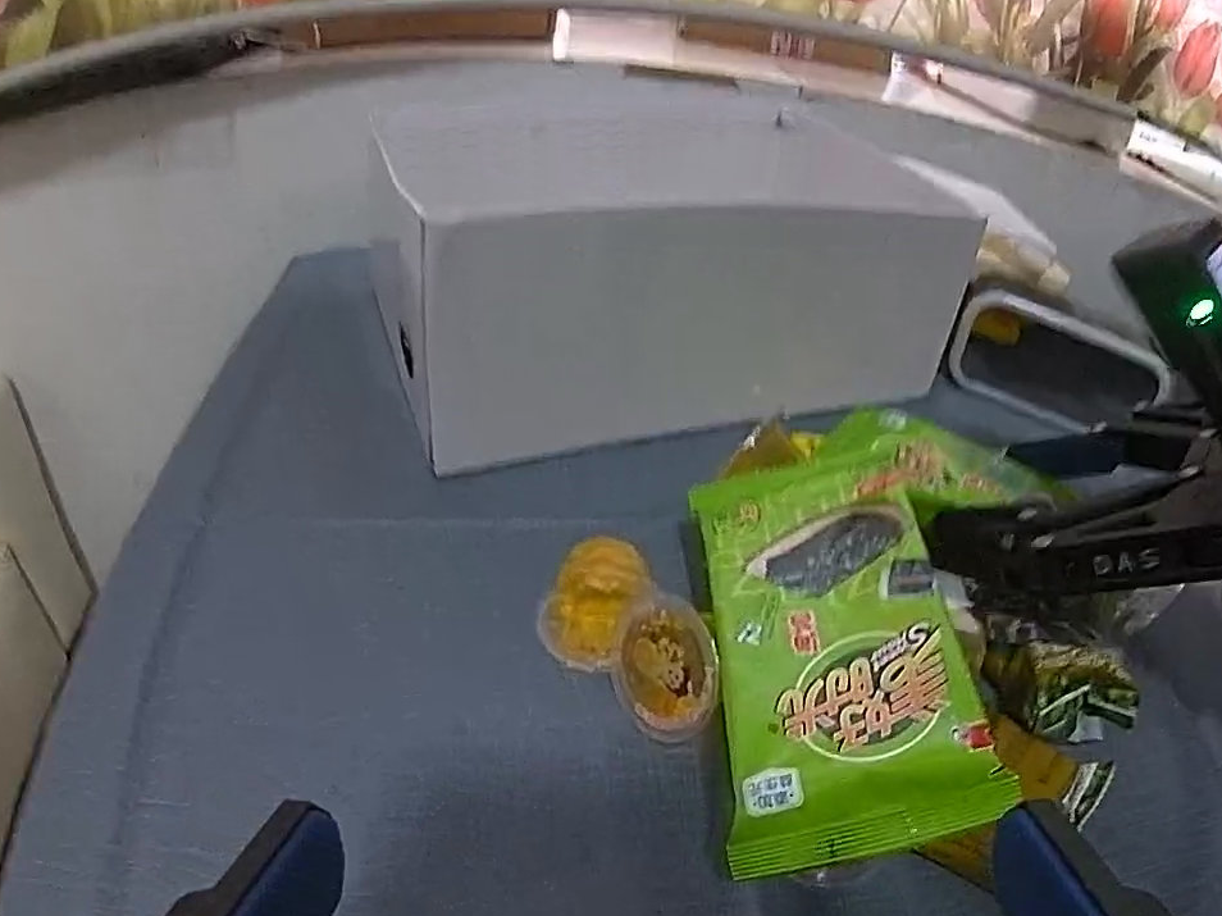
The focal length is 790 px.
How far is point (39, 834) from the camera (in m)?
0.19
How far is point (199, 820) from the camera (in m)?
0.21
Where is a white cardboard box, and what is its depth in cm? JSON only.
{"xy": [584, 278], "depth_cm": 29.5}
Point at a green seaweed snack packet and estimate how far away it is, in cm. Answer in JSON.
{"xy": [855, 718], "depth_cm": 21.0}
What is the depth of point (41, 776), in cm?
20.3
